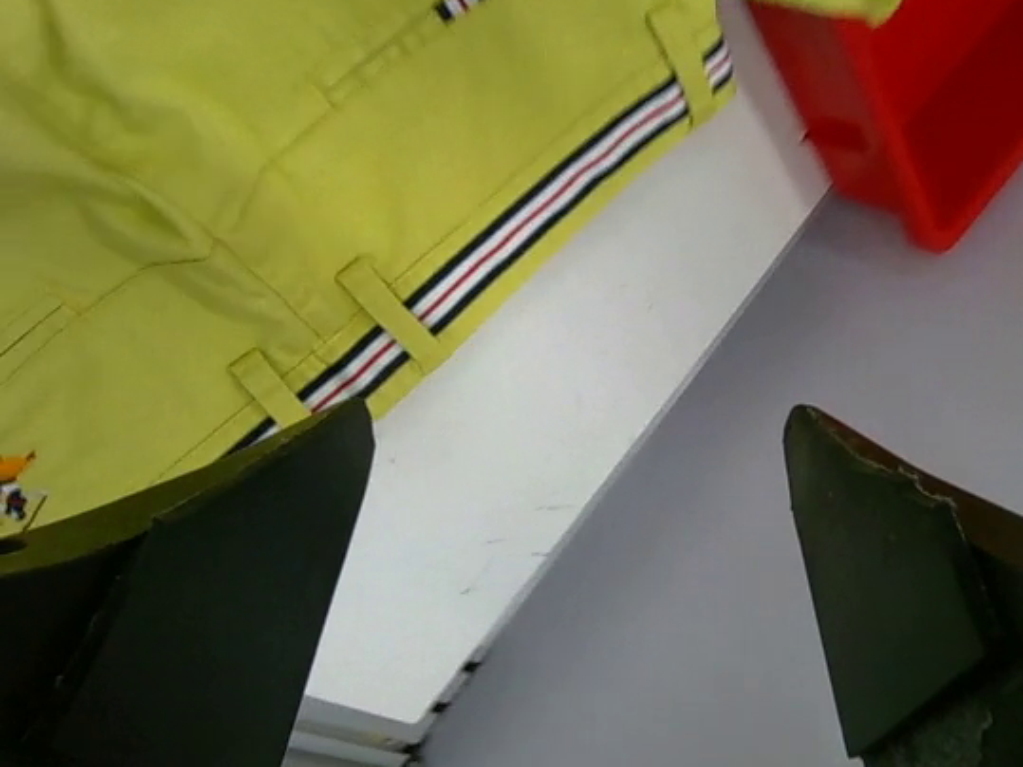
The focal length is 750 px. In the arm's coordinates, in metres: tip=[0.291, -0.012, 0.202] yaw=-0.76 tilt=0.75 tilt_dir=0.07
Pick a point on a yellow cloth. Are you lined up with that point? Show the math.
Yellow cloth: at (306, 101)
Spot straight below the gripper: (356, 249)
Offset right in the picture ~ -0.011 m
Offset up in the picture ~ 0.055 m
Picture right, in the arm's axes = (cos(yaw), sin(yaw)) = (cos(-0.76), sin(-0.76)) = (0.725, -0.689)
Picture up, in the arm's axes = (-sin(yaw), cos(yaw)) = (0.689, 0.725)
Move = offset right * picture right + offset up * picture up = -0.011 * (0.725, -0.689) + 0.055 * (0.689, 0.725) = (0.030, 0.047) m
Goal = tip + move = (0.291, -0.012) + (0.030, 0.047) = (0.321, 0.035) m
Length of the move = sqrt(0.030**2 + 0.047**2) = 0.056 m
Lined up (within 0.02 m)? 0.056 >= 0.02, so no
